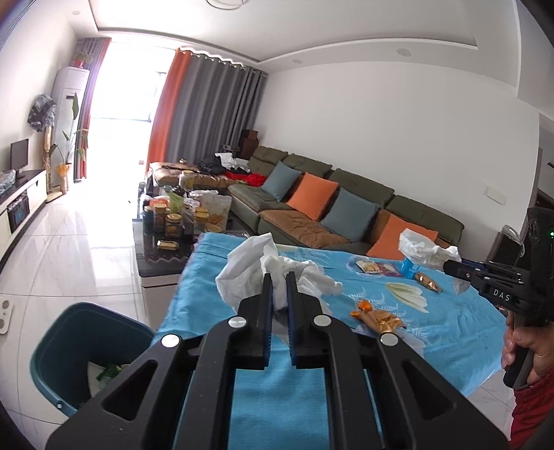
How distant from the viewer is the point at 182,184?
1701 mm

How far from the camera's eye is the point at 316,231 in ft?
5.520

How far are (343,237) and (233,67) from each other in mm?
3445

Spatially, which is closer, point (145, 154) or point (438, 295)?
point (438, 295)

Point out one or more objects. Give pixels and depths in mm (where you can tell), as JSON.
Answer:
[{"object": "crumpled white tissue", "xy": [251, 268], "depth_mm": 120}, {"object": "green sofa", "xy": [363, 185], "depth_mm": 1907}, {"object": "TV cabinet", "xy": [18, 200]}, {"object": "teal trash bin", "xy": [81, 349]}, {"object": "coffee table", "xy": [159, 253], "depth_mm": 866}, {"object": "blue tablecloth", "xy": [276, 395], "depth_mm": 178}]

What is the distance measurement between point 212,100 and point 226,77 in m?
0.517

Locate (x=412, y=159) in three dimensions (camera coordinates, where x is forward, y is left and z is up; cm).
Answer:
(168.8, -126.7, 61.8)

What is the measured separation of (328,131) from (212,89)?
2.157 meters

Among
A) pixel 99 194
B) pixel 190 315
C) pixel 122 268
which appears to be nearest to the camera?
pixel 190 315

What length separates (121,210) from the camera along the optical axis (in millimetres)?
1968

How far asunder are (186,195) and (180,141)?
7.486 ft

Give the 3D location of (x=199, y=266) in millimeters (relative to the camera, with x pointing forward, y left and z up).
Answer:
(357, 134, -72)

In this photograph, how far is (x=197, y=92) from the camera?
9.681 ft

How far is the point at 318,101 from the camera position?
8.478ft

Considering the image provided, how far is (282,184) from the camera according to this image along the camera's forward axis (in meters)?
2.368

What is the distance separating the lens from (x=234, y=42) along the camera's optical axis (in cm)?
233.8

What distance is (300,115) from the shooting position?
2.865m

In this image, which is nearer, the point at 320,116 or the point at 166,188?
the point at 166,188
